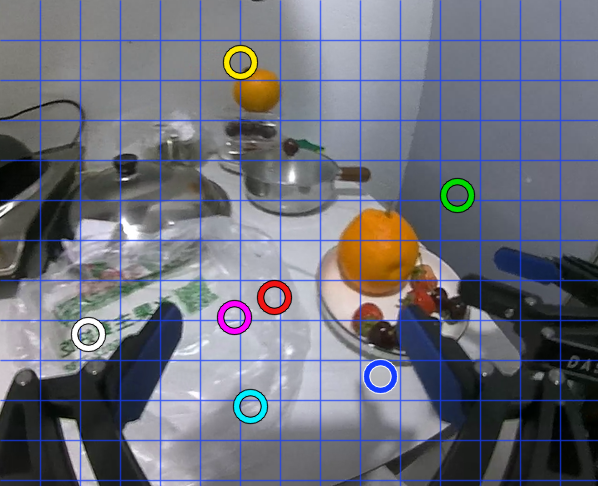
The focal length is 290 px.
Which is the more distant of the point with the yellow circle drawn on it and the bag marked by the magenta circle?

The point with the yellow circle drawn on it

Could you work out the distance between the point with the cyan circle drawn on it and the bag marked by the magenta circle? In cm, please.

10.3 centimetres

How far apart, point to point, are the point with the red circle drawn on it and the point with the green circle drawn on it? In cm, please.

45.1 centimetres

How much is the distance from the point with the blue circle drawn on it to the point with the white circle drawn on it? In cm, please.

30.6 centimetres

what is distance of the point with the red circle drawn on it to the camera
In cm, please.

26.2 centimetres

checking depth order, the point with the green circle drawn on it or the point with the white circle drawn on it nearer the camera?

The point with the white circle drawn on it

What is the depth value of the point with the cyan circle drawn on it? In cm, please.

21.1 centimetres

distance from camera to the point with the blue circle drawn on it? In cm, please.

25.0 centimetres

